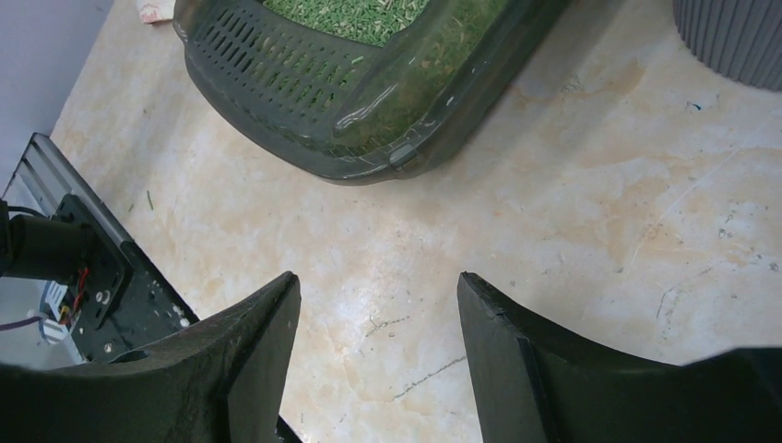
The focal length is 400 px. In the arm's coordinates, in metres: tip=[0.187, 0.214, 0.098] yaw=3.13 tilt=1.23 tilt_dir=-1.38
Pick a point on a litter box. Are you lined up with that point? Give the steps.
Litter box: at (362, 111)
Where the gripper would land if lowered vertically: (461, 302)
Offset right in the picture ≈ -0.011 m
Offset up in the picture ≈ 0.076 m
Picture right, in the arm's axes = (cos(yaw), sin(yaw)) = (cos(3.13), sin(3.13)) = (-1.000, 0.012)
Picture up, in the arm's axes = (-sin(yaw), cos(yaw)) = (-0.012, -1.000)
Move = offset right × picture right + offset up × picture up = -0.011 × (-1.000, 0.012) + 0.076 × (-0.012, -1.000) = (0.010, -0.076) m
Target = tip + move = (0.187, 0.214) + (0.010, -0.076) = (0.197, 0.138) m
Distance to move = √(0.010² + (-0.076)²) = 0.077 m
Lined up (within 0.02 m)? 0.077 ≥ 0.02, so no
